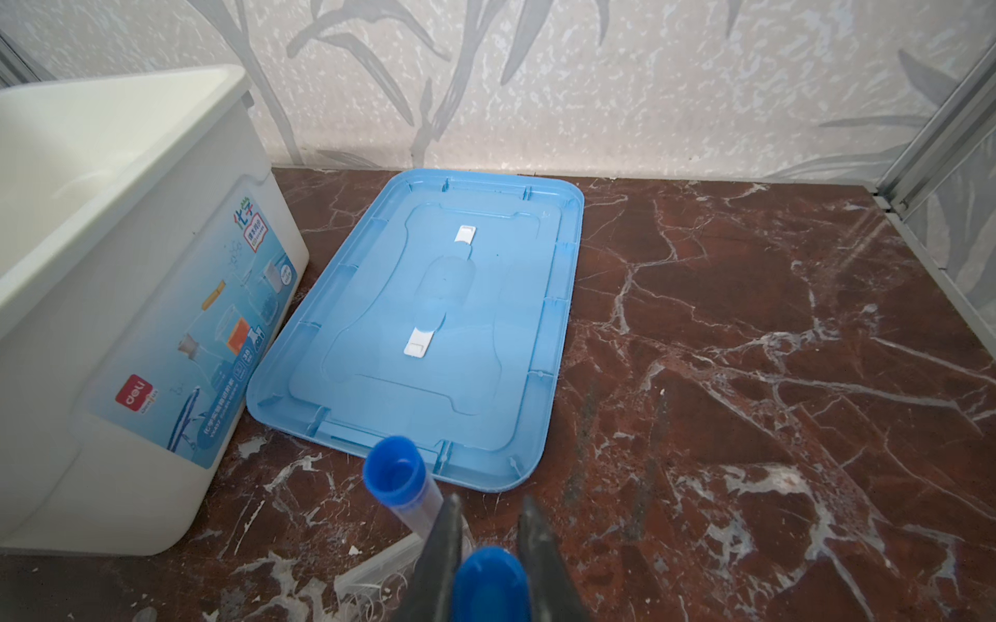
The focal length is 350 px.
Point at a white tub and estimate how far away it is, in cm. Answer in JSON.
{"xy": [143, 208], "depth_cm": 19.6}
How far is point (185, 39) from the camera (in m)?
0.46
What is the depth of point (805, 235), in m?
0.36
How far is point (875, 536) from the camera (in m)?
0.21
